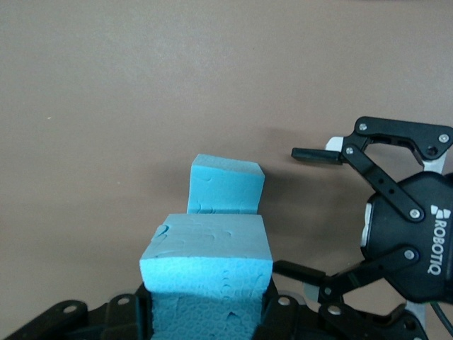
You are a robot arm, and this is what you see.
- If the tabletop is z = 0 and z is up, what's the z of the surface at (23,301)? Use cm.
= 0.0
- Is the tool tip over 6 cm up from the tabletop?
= Yes.
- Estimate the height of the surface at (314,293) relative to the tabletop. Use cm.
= 9.0
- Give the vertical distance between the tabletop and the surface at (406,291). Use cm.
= 12.0
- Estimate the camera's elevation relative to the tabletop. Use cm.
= 26.8
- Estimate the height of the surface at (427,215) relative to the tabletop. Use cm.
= 11.3
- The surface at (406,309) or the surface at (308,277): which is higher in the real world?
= surface at (406,309)
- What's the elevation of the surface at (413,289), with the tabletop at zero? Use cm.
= 12.1
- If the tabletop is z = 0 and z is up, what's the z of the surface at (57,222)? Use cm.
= 0.0
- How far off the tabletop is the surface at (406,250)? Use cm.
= 11.7
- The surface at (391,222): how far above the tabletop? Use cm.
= 10.7
